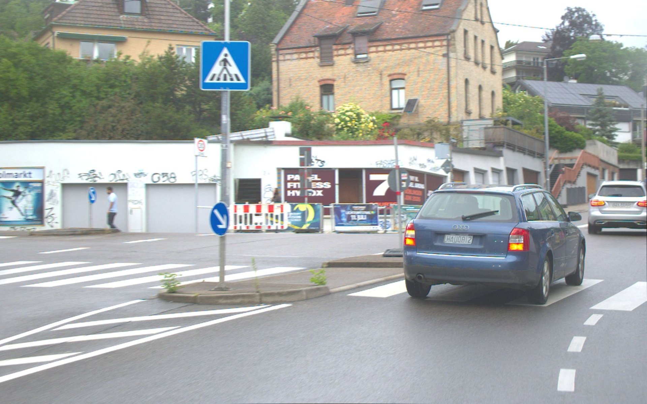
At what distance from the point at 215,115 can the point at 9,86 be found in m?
8.66

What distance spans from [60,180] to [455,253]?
102 feet

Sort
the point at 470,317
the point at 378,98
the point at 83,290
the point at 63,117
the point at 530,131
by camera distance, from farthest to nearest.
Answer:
the point at 378,98, the point at 530,131, the point at 63,117, the point at 83,290, the point at 470,317

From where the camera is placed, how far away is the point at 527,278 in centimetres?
1305

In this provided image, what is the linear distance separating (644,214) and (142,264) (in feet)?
49.4

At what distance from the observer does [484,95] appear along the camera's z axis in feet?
235

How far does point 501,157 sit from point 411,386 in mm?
48802

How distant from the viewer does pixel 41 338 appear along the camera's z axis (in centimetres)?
1100

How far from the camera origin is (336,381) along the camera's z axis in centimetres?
876

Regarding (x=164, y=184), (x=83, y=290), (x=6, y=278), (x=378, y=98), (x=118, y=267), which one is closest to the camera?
(x=83, y=290)

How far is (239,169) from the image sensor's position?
42016 mm

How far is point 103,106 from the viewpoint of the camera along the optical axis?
4749 centimetres

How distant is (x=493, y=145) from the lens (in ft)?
195

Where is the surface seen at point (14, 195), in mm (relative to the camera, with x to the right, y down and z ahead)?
(-11191, -100, 42087)

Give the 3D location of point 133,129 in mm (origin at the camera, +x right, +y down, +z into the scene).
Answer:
(-7597, -2754, 46833)

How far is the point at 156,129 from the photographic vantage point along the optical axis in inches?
1840

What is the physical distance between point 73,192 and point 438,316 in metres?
31.2

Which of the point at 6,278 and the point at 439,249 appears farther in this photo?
the point at 6,278

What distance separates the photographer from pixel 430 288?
13.5 m

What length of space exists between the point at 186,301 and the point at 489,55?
201 feet

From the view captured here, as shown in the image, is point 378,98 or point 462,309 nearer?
point 462,309

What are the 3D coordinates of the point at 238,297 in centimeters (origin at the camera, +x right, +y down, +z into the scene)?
(-96, 115, 1346)

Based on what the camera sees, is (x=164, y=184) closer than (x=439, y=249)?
No
